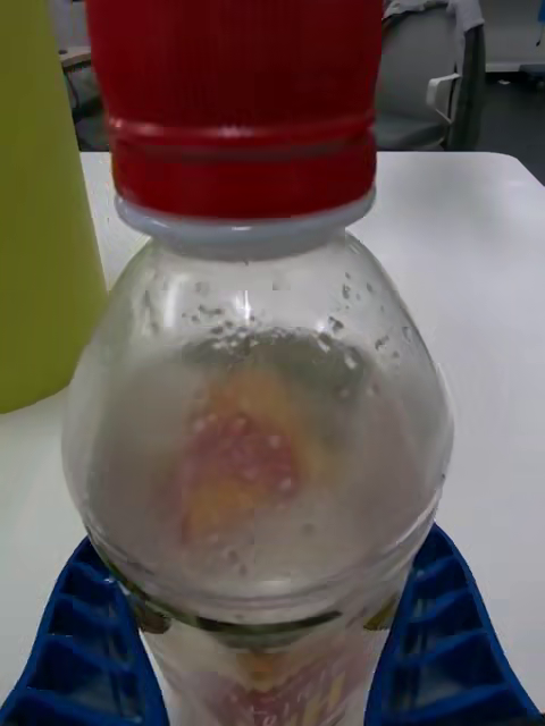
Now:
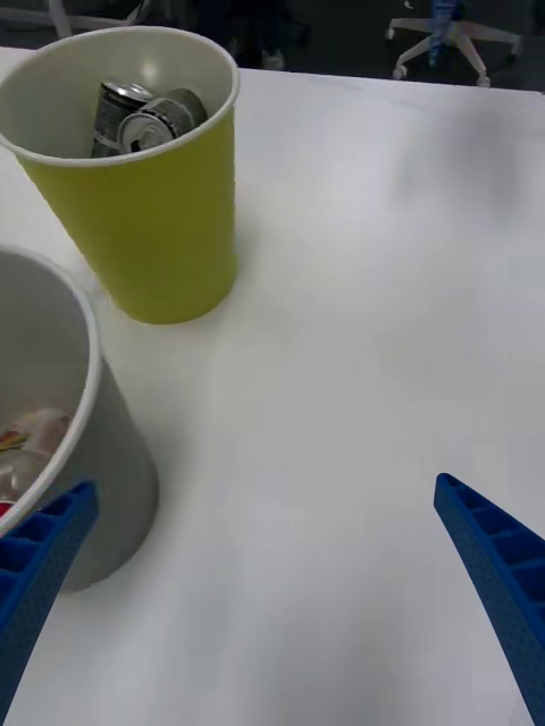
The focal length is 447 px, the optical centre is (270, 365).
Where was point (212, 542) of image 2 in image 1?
out of view
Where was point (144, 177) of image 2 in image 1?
out of view
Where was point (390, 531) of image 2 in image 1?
out of view
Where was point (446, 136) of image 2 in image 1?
[401, 185]
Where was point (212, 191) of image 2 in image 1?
out of view
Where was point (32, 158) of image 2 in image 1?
out of view
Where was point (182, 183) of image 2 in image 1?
out of view
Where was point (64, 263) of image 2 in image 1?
out of view
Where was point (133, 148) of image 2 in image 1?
out of view
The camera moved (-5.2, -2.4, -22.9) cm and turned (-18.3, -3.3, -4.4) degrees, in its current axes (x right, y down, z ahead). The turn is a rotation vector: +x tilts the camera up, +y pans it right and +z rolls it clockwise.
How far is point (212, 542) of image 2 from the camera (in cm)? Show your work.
In image 1: out of view, so can't triangulate
Estimated depth ≈ 39.3 cm
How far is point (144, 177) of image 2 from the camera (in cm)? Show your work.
In image 1: out of view, so can't triangulate
Estimated depth ≈ 33.1 cm
